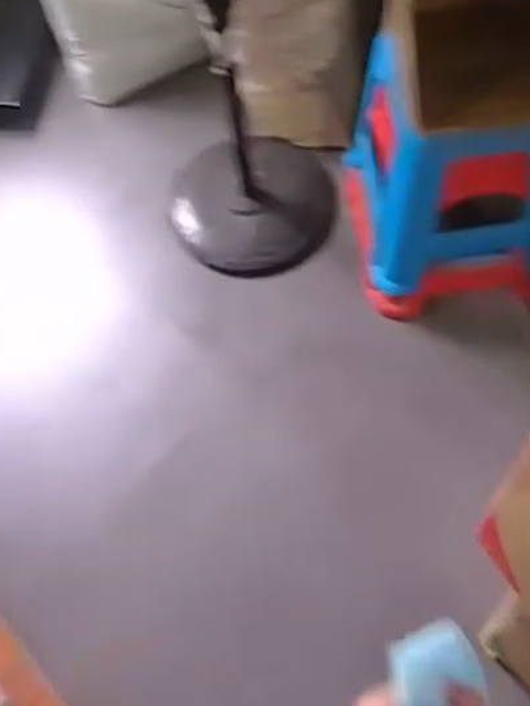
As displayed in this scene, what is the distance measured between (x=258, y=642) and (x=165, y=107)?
1.480m

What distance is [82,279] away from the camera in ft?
7.657

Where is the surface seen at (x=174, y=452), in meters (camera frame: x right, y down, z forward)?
(-0.258, 0.267, 2.423)

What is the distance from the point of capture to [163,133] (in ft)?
6.924

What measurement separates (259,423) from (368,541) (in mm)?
443

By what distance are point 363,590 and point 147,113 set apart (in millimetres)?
1433

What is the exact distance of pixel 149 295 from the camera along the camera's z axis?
235.9cm

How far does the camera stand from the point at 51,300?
232.5 cm

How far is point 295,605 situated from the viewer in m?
2.363

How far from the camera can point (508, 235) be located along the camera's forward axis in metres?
1.486

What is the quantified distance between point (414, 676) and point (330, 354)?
186.5 centimetres

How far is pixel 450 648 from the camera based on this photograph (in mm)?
524

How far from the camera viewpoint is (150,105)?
80.59 inches

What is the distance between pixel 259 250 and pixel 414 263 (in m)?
0.399

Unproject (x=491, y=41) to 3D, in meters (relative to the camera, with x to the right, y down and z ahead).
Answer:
(0.337, -0.462, 1.097)

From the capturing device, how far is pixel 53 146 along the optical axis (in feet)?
6.918

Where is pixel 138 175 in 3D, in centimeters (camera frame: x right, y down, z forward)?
(-35.5, -50.9, 220.4)

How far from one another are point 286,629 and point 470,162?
151.0 cm
